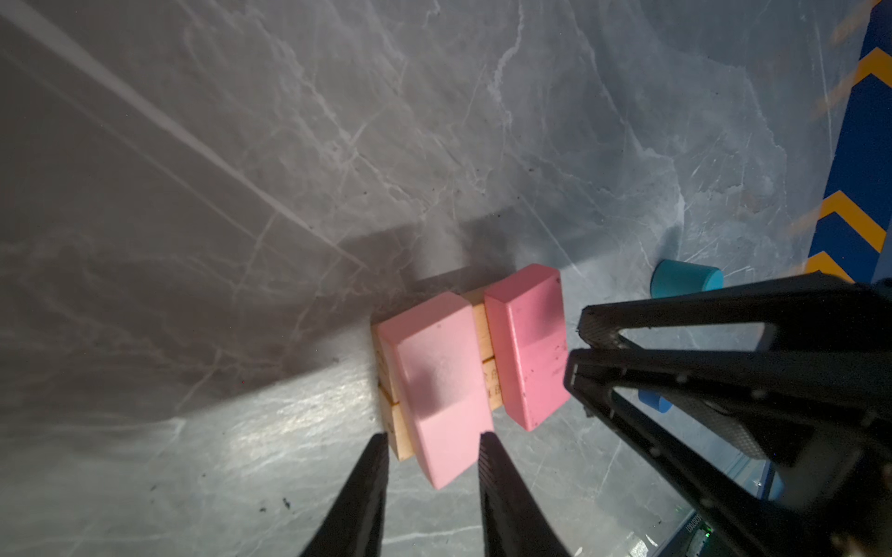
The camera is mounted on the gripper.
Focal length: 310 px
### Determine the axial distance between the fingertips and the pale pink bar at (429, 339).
1.7 centimetres

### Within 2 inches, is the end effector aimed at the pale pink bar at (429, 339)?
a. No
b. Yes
b

